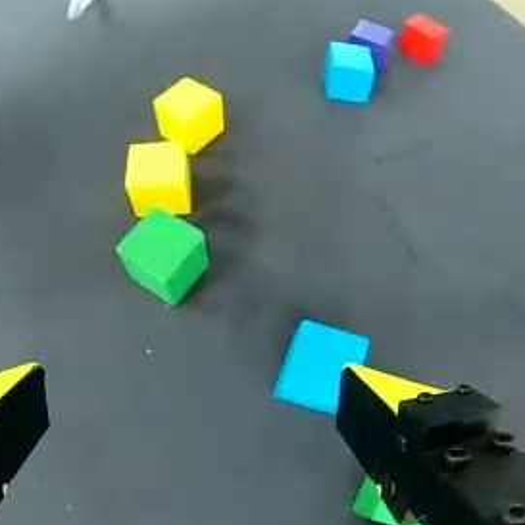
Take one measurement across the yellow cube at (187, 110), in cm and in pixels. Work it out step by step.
Actual span: about 4.0 cm
Edges: (170, 88), (210, 139)
Span in pixels = sqrt((210 - 170)^2 + (139 - 88)^2) = 65 px
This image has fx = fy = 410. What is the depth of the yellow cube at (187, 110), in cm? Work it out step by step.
Distance from the camera = focal length * actual span / span in pixels = 410 * 4.0 / 65 = 25.2 cm
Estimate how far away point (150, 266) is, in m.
0.176
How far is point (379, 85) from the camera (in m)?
0.275
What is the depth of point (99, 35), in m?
0.338
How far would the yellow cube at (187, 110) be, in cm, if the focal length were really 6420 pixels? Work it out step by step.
Distance from the camera = focal length * actual span / span in pixels = 6420 * 4.0 / 65 = 395.1 cm
